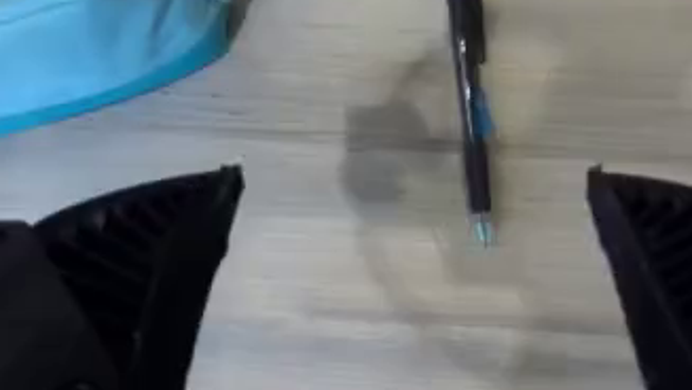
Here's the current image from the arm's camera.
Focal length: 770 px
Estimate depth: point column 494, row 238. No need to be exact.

approximately 16 inches

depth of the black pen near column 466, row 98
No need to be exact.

approximately 15 inches

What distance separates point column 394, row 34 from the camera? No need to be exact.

approximately 15 inches

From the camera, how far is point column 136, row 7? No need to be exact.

approximately 13 inches

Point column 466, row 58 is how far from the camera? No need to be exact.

approximately 15 inches

